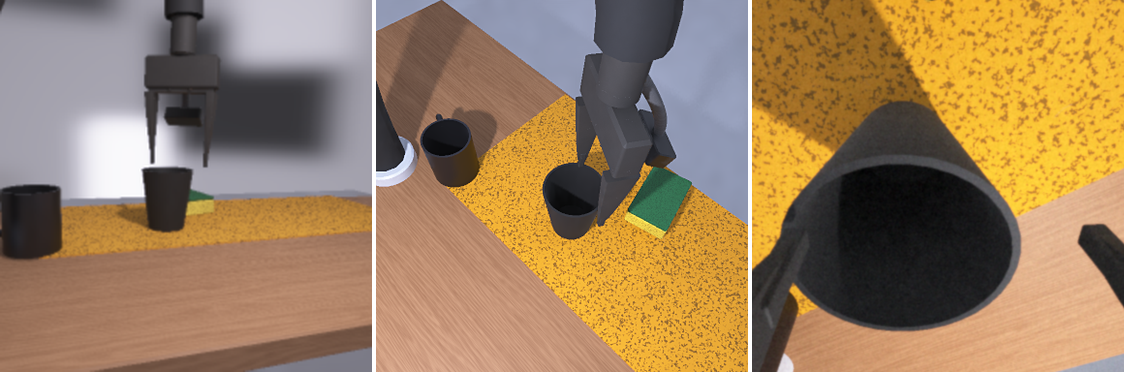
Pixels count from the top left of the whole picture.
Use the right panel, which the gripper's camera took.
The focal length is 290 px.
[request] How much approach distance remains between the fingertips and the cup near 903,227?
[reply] 63 mm
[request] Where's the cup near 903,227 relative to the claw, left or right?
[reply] left
